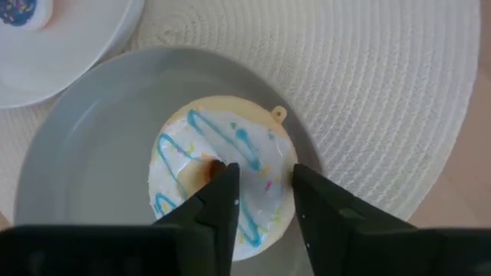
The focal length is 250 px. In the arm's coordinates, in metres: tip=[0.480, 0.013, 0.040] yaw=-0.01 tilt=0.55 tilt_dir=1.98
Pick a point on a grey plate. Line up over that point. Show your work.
Grey plate: at (84, 185)
Where the gripper would land: (268, 179)
Gap right in the picture ~ -0.134 m
Gap up in the picture ~ -0.007 m
Picture right, in the arm's axes = (cos(yaw), sin(yaw)) = (cos(-0.01), sin(-0.01)) = (1.000, -0.010)
Picture up, in the arm's axes = (-sin(yaw), cos(yaw)) = (0.010, 1.000)
Move = gap right * picture right + gap up * picture up = -0.134 * (1.000, -0.010) + (-0.007) * (0.010, 1.000) = (-0.134, -0.006) m
Target = tip + move = (0.480, 0.013) + (-0.134, -0.006) = (0.346, 0.007) m
Length of the move = sqrt((-0.134)**2 + (-0.006)**2) = 0.134 m
Lined up to begin with (within 0.02 m)? 0.134 >= 0.02, so no
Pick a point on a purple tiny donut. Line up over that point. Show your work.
Purple tiny donut: at (16, 15)
Where the gripper would land: (268, 179)
Gap right in the picture ~ -0.188 m
Gap up in the picture ~ 0.116 m
Picture right, in the arm's axes = (cos(yaw), sin(yaw)) = (cos(-0.01), sin(-0.01)) = (1.000, -0.010)
Picture up, in the arm's axes = (-sin(yaw), cos(yaw)) = (0.010, 1.000)
Move = gap right * picture right + gap up * picture up = -0.188 * (1.000, -0.010) + 0.116 * (0.010, 1.000) = (-0.187, 0.118) m
Target = tip + move = (0.480, 0.013) + (-0.187, 0.118) = (0.293, 0.131) m
Length of the move = sqrt((-0.187)**2 + 0.118**2) = 0.221 m
Lined up to begin with (within 0.02 m)? 0.221 >= 0.02, so no
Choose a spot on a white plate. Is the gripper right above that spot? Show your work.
White plate: at (50, 54)
Where the gripper would land: (268, 179)
Gap right in the picture ~ -0.175 m
Gap up in the picture ~ 0.092 m
Picture right, in the arm's axes = (cos(yaw), sin(yaw)) = (cos(-0.01), sin(-0.01)) = (1.000, -0.010)
Picture up, in the arm's axes = (-sin(yaw), cos(yaw)) = (0.010, 1.000)
Move = gap right * picture right + gap up * picture up = -0.175 * (1.000, -0.010) + 0.092 * (0.010, 1.000) = (-0.174, 0.094) m
Target = tip + move = (0.480, 0.013) + (-0.174, 0.094) = (0.306, 0.107) m
Length of the move = sqrt((-0.174)**2 + 0.094**2) = 0.198 m
Lined up (within 0.02 m)? 0.198 >= 0.02, so no
